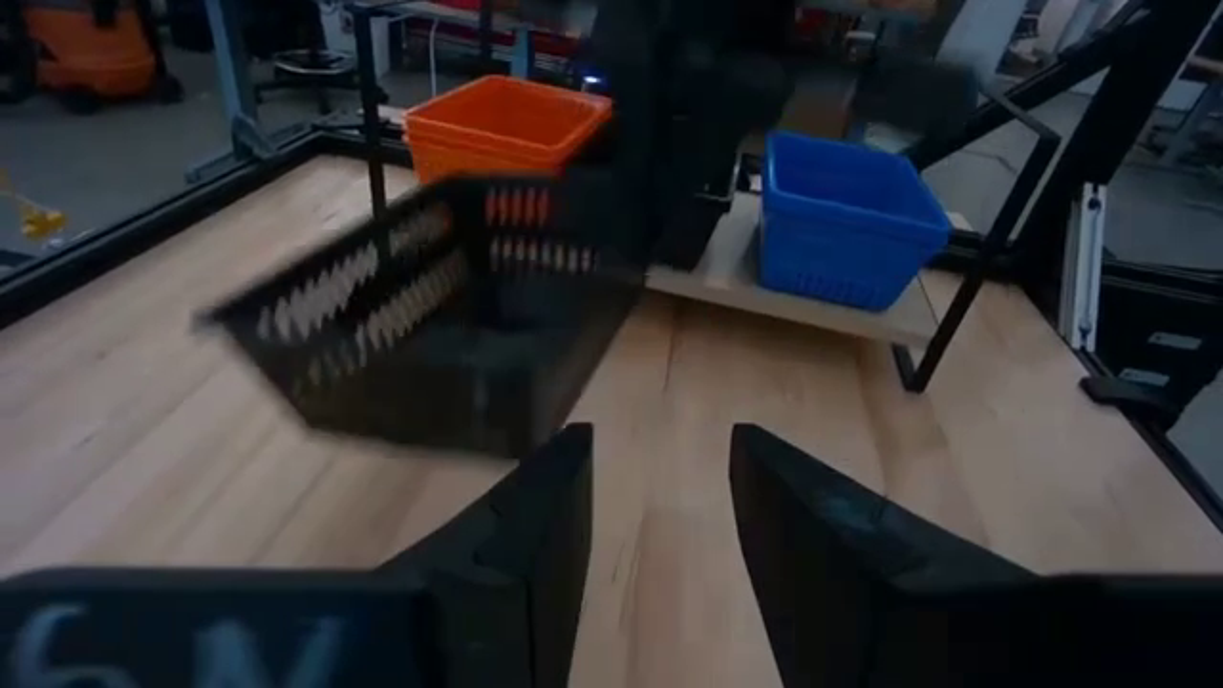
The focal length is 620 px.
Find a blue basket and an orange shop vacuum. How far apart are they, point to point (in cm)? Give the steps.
Blue basket: at (855, 228), depth ≈ 38.6 cm
Orange shop vacuum: at (83, 46), depth ≈ 273.3 cm
Gap in the image plane ≈ 282.6 cm
Depth gap = 273.3 - 38.6 = 234.7 cm
Distance = √(gap in the image plane² + depth gap²) = √(282.6² + 234.7²) = 367.4 cm
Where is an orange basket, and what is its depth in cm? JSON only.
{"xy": [507, 142], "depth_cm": 39.9}
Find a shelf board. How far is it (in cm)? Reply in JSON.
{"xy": [719, 283], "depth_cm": 43.3}
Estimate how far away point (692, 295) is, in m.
0.435
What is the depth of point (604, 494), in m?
0.322
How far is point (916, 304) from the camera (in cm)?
44.8
